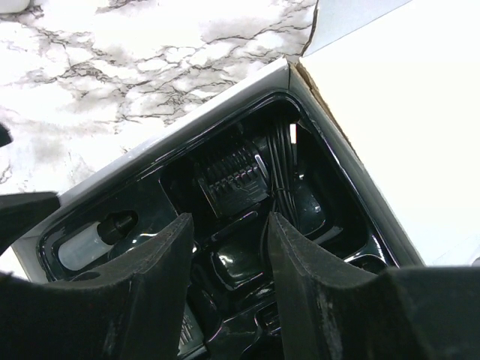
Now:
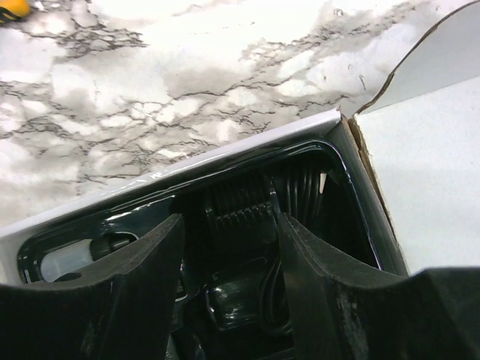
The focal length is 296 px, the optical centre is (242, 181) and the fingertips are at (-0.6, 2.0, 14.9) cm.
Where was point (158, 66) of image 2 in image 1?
[193, 13]
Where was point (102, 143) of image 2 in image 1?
[139, 85]
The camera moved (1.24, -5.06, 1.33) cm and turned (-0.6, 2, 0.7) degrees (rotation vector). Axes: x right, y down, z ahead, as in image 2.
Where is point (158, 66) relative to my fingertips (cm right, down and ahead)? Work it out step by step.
Match in image 1: (193, 13)
Lens distortion: small
Corrected for the turn = (193, 13) rotated by (0.6, -2, -0.7) degrees = (180, 8)
Shift in y = 8 − 66 = -58 px
Pixels from centre = 8 − 181 = -173 px
Depth = (focal length × move down − pixels from centre × move ahead) ÷ shift = (296 × (-5.06) − (-173) × 1.33) ÷ (-58) = (-1497.76 − (-230.09)) ÷ (-58) = -1267.67 ÷ (-58) = 21.9 cm
Right of the camera = (x − centre x) × depth ÷ focal length = (158 − 242) × 21.9 ÷ 296 = -6.2 cm
Down from the camera = (y − centre y) × depth ÷ focal length = (66 − 181) × 21.9 ÷ 296 = -8.5 cm
From the fingertips = (right, down, depth) − fingertips = (-6.2, -8.5, 21.9) − (-0.6, 2.0, 14.9) = (-5.6, -10.5, 7.0) cm
Between the fingers? no
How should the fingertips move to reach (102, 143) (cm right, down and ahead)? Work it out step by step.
Match in image 1: (139, 85)
Lens distortion: small
Corrected for the turn = (139, 85) rotated by (0.6, -2, -0.7) degrees = (126, 82)
Shift in y = 82 − 143 = -61 px
Pixels from centre = 82 − 181 = -99 px
Depth = (focal length × move down − pixels from centre × move ahead) ÷ shift = (296 × (-5.06) − (-99) × 1.33) ÷ (-61) = (-1497.76 − (-131.67)) ÷ (-61) = -1366.09 ÷ (-61) = 22.4 cm
Right of the camera = (x − centre x) × depth ÷ focal length = (102 − 242) × 22.4 ÷ 296 = -10.6 cm
Down from the camera = (y − centre y) × depth ÷ focal length = (143 − 181) × 22.4 ÷ 296 = -2.9 cm
From the fingertips = (right, down, depth) − fingertips = (-10.6, -2.9, 22.4) − (-0.6, 2.0, 14.9) = (-10.0, -4.9, 7.5) cm
Between the fingers? no
